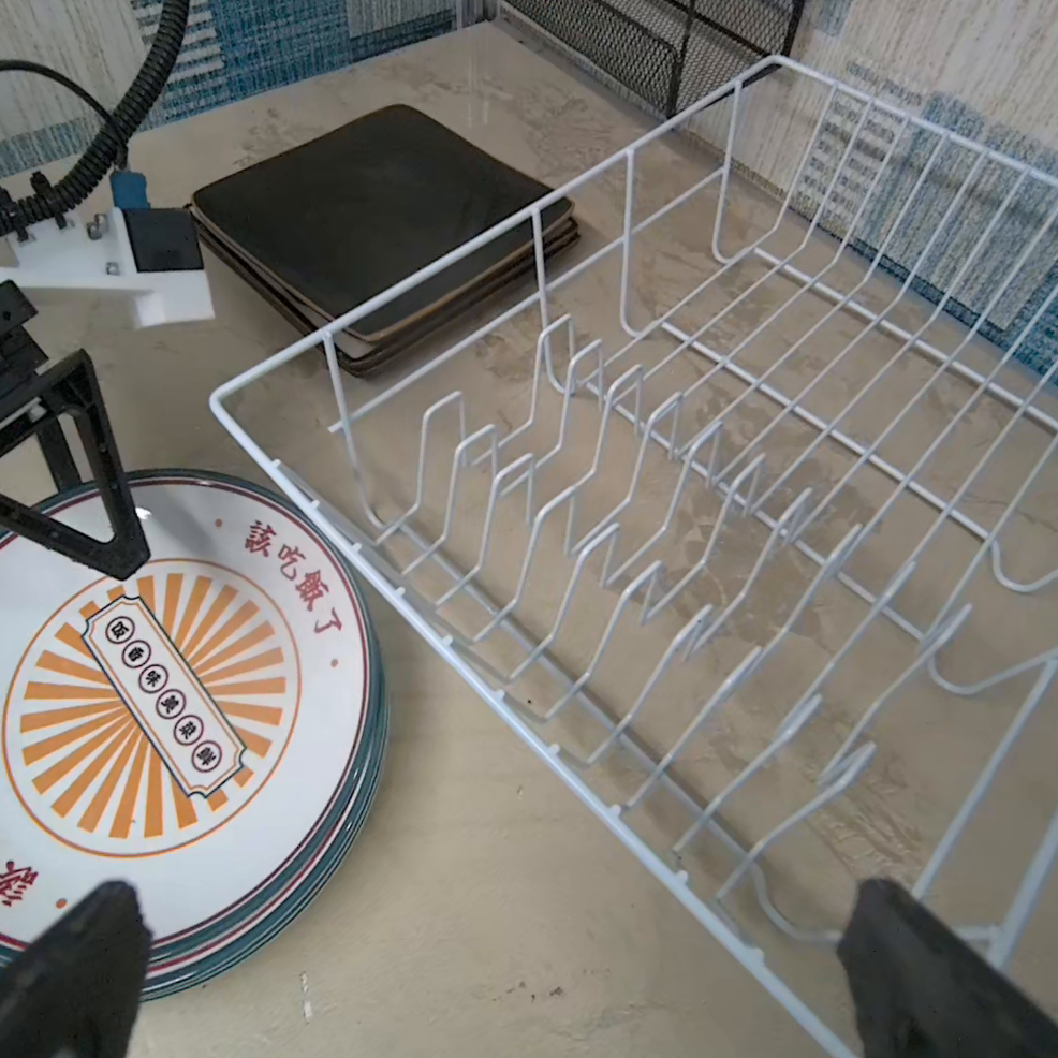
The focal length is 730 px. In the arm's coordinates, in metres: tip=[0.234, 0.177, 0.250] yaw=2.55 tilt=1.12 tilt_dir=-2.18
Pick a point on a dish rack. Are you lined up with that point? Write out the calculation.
Dish rack: pixel (791, 508)
Where the gripper would land if lowered straight down: (463, 1052)
Gap right in the image ≈ 0.186 m
Gap up in the image ≈ 0.243 m
Image right, in the arm's axes = (cos(yaw), sin(yaw)) = (cos(2.55), sin(2.55)) = (-0.830, 0.558)
Image up, in the arm's axes = (-sin(yaw), cos(yaw)) = (-0.558, -0.830)
Move = gap right · image right + gap up · image up = 0.186 · (-0.830, 0.558) + 0.243 · (-0.558, -0.830) = (-0.290, -0.098) m
Target = tip + move = (0.234, 0.177) + (-0.290, -0.098) = (-0.056, 0.079) m
Length of the move = √((-0.290)² + (-0.098)²) = 0.306 m
Lined up (within 0.02 m)? 0.306 ≥ 0.02, so no
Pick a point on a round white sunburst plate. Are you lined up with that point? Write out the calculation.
Round white sunburst plate: pixel (112, 726)
Where the gripper would land if lowered straight down: (463, 1052)
Gap right in the image ≈ -0.158 m
Gap up in the image ≈ 0.111 m
Image right, in the arm's axes = (cos(yaw), sin(yaw)) = (cos(2.55), sin(2.55)) = (-0.830, 0.558)
Image up, in the arm's axes = (-sin(yaw), cos(yaw)) = (-0.558, -0.830)
Move = gap right · image right + gap up · image up = -0.158 · (-0.830, 0.558) + 0.111 · (-0.558, -0.830) = (0.069, -0.180) m
Target = tip + move = (0.234, 0.177) + (0.069, -0.180) = (0.303, -0.003) m
Length of the move = √(0.069² + (-0.180)²) = 0.193 m
Lined up (within 0.02 m)? 0.193 ≥ 0.02, so no
